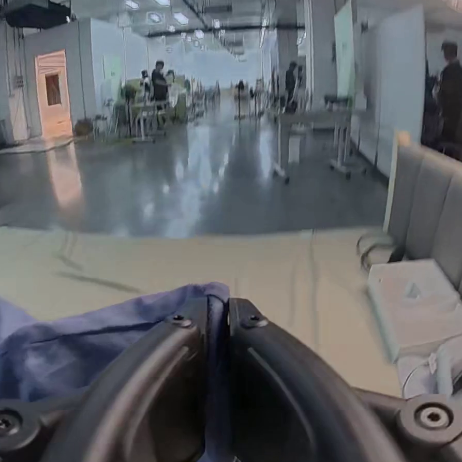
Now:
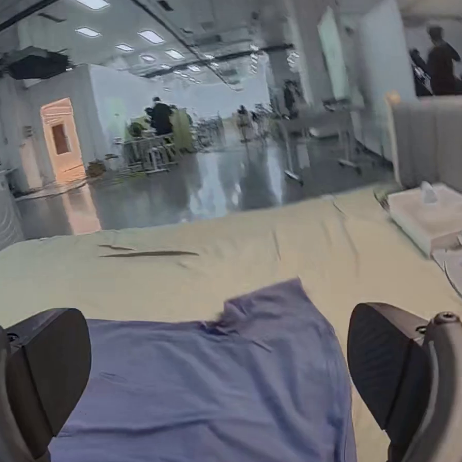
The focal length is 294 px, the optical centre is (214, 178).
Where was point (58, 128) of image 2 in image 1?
[52, 78]
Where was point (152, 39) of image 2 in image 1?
[159, 0]
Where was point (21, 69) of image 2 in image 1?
[19, 18]
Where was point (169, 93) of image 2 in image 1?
[171, 56]
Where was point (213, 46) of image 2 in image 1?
[222, 15]
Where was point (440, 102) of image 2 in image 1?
[460, 170]
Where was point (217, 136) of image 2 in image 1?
[211, 106]
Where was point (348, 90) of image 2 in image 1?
[352, 90]
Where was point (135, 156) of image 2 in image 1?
[125, 119]
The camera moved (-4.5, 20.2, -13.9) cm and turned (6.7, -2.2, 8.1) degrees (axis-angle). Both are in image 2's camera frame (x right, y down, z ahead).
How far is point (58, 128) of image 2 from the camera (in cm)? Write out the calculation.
Match in image 1: (52, 78)
Lens distortion: too large to triangulate
Depth: about 691.2 cm
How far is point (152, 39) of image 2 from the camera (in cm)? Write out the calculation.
Match in image 1: (159, 0)
Lens distortion: too large to triangulate
Depth: about 700.4 cm
